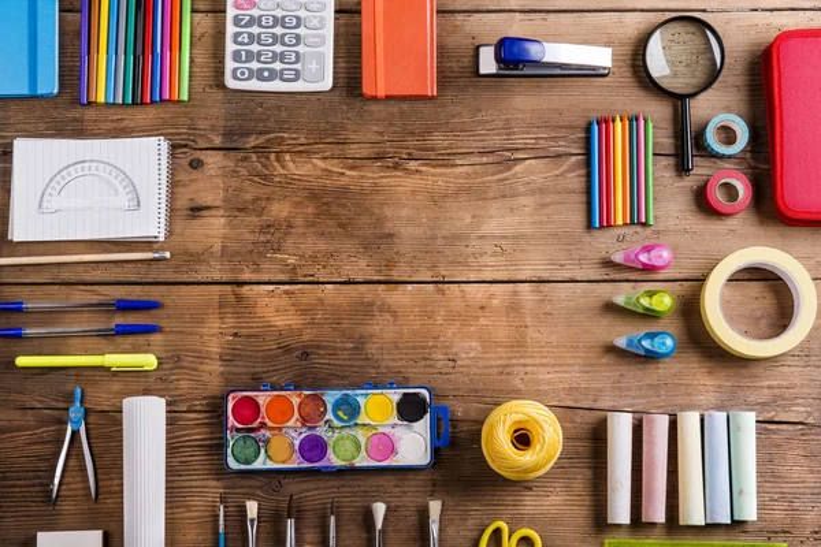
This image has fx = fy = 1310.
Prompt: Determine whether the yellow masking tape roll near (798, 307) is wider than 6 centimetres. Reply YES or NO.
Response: YES.

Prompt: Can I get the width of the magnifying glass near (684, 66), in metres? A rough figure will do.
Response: Around 0.07 metres across.

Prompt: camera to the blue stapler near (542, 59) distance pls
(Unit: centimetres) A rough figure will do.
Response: The depth is 123 centimetres.

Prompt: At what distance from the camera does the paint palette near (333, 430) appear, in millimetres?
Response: Close to 1207 millimetres.

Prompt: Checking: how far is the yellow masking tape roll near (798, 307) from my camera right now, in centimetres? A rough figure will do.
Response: 121 centimetres.

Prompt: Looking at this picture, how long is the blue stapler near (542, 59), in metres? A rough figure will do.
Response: Looks like 0.13 metres.

